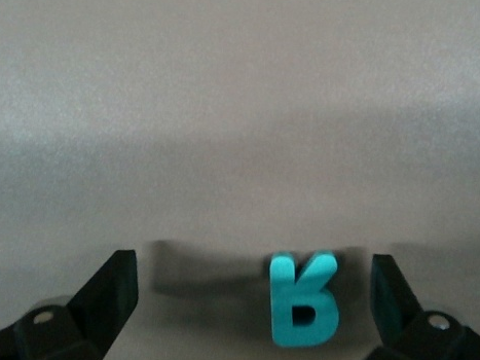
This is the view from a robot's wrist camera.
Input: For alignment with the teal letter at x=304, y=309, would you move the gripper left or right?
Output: right
